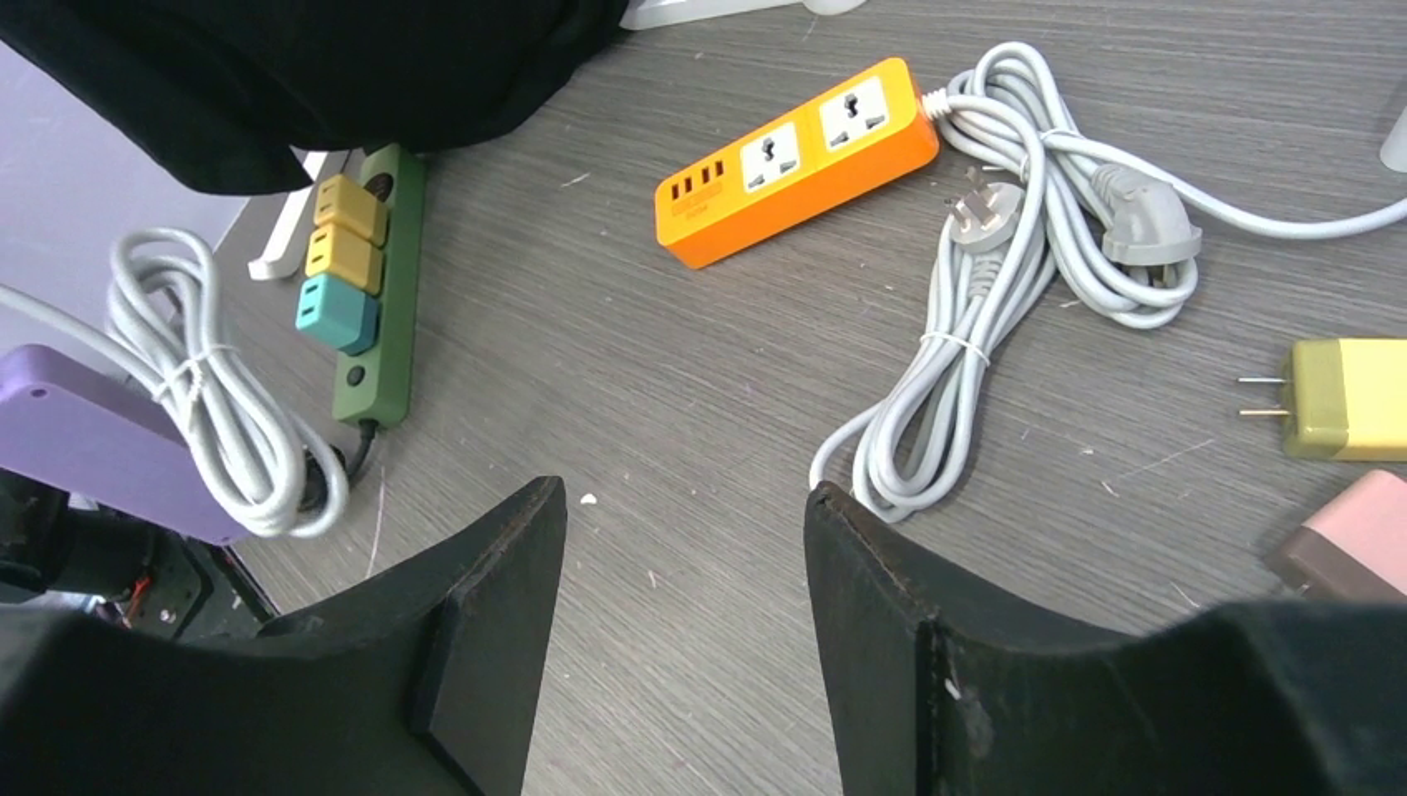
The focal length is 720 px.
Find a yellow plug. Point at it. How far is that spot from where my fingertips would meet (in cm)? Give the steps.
Where the fingertips would meet: at (680, 494), depth ≈ 14.9 cm
Yellow plug: at (1341, 380), depth ≈ 24.9 cm
Forward = object depth - fingertip depth = 24.9 - 14.9 = 10.0 cm
Right of the fingertips ≈ 23.0 cm
Down from the fingertips ≈ -2.7 cm
Total distance = √(forward² + right² + down²) = √(10.0² + 23.0² + (-2.7)²) = 25.2 cm
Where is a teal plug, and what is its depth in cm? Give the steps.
Position in the image: (339, 314)
Edges: (324, 343), (352, 285)
Apparent size = √((352 - 324)² + (343 - 285)²) = 64 px
Physical size ≈ 4.5 cm
Distance from the camera = focal length × physical size / apparent size = 720 × 4.5 / 64 = 50.6 cm
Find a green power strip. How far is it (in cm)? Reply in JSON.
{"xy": [374, 373], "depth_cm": 49.9}
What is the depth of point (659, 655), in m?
0.362
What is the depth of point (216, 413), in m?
0.284
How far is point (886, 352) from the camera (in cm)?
36.4
